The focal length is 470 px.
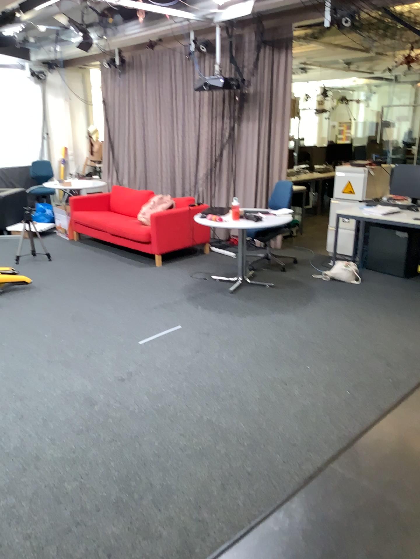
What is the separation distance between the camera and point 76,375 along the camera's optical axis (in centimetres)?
312

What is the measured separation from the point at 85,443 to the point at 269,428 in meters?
0.99

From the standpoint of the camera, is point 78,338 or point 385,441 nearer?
point 385,441

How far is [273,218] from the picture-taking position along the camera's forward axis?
4.67m

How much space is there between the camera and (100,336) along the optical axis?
12.2 feet

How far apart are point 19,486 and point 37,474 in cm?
10

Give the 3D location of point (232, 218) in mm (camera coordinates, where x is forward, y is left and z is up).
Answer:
(4613, -226, 547)

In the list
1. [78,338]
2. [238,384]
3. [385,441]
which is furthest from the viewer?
[78,338]

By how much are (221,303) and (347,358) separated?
141cm

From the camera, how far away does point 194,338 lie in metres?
3.67

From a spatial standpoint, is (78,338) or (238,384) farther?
(78,338)

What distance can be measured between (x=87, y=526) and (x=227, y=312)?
2457 millimetres

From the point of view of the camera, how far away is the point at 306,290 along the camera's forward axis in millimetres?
4762

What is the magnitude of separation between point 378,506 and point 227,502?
0.66 m

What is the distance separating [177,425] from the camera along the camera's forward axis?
2.59 meters

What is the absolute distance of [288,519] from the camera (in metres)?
1.96

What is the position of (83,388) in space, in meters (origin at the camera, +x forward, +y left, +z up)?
(2.96, 0.80, -0.74)

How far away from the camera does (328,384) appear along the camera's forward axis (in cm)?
300

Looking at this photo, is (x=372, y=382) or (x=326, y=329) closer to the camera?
(x=372, y=382)

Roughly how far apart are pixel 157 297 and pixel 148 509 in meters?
2.67

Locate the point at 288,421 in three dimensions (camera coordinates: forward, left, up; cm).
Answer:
(262, -45, -84)

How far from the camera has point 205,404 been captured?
279 cm

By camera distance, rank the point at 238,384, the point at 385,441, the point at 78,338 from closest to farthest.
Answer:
the point at 385,441 → the point at 238,384 → the point at 78,338
